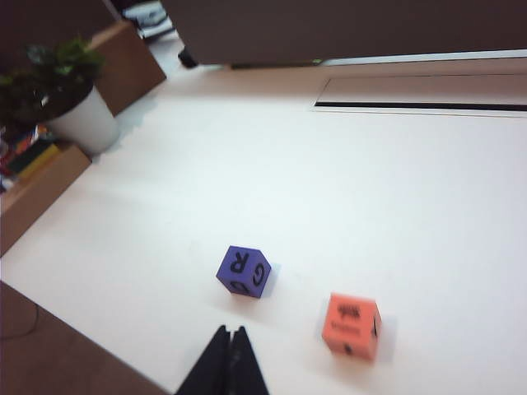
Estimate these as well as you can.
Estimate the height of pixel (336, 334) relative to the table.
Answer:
Its height is 5.1 centimeters.
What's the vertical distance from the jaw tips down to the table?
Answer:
The drop is 36.4 centimeters.
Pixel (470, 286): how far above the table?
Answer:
It's 0.0 centimeters up.
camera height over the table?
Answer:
It's 45.1 centimeters up.
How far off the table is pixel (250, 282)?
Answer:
Its height is 4.6 centimeters.
